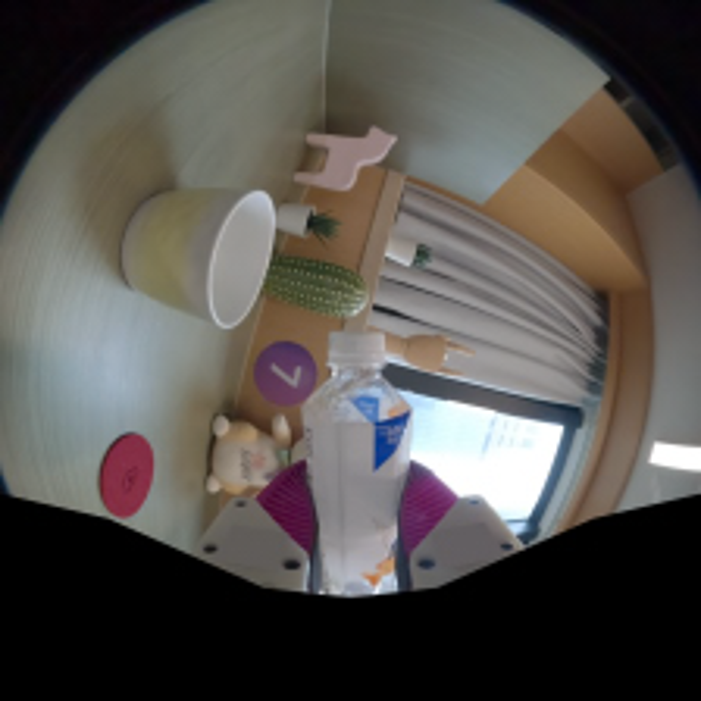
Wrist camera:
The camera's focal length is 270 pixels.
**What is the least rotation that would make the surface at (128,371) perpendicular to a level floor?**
around 90 deg

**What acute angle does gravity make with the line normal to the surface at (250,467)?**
around 74 deg

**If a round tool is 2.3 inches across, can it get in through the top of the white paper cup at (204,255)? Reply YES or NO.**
YES

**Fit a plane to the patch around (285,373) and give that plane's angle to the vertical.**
around 1 deg

